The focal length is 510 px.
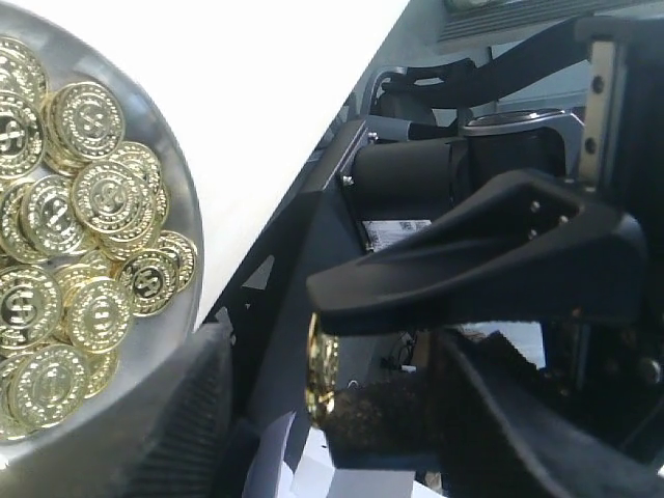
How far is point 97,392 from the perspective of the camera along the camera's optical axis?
9.46 inches

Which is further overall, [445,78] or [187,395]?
[445,78]

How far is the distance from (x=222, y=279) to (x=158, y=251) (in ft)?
0.24

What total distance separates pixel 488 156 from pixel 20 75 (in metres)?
0.30

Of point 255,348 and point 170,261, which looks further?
point 255,348

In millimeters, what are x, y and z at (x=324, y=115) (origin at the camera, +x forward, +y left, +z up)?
(452, 5, 98)

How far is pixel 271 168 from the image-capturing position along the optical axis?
378mm

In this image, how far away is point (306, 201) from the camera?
1.340 ft

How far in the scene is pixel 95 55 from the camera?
231 millimetres

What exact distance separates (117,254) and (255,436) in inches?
11.06

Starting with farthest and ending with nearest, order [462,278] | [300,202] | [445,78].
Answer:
[445,78] → [300,202] → [462,278]

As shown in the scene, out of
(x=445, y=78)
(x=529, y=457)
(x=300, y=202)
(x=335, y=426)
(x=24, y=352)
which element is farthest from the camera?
(x=445, y=78)

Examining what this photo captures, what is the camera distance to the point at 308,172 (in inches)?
16.90

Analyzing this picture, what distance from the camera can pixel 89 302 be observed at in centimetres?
23.4

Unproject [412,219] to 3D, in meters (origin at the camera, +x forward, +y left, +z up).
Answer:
(0.428, -0.069, 0.006)

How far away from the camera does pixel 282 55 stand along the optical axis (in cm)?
39.3

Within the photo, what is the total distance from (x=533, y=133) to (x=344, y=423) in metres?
0.29

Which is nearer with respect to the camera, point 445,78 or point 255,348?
point 255,348

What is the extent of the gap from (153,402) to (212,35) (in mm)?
285

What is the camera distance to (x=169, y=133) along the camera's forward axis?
10.56 inches

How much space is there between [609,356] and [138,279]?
0.21 m

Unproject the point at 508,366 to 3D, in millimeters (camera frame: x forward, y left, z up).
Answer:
(165, -57, -45)

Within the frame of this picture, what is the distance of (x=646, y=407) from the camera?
0.13 meters
